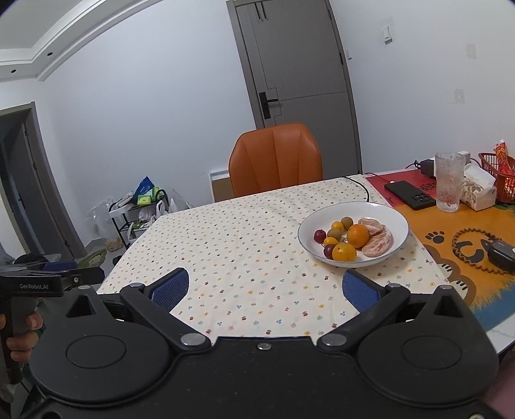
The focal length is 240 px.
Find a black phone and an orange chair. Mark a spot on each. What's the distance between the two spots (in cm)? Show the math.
Black phone: at (410, 195), depth ≈ 51.8 cm
Orange chair: at (275, 160), depth ≈ 122.7 cm
Offset in the image plane ≈ 38.4 cm
Depth offset = 122.7 - 51.8 = 70.9 cm
Total distance = sqrt(offset in the image plane^2 + depth offset^2) = sqrt(38.4^2 + 70.9^2) = 80.6 cm
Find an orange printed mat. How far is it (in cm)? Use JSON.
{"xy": [451, 232], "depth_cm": 36.7}
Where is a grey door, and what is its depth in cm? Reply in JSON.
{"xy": [299, 64], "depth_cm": 172.2}
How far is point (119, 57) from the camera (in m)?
1.62
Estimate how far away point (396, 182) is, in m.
0.61
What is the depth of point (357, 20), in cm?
116.0
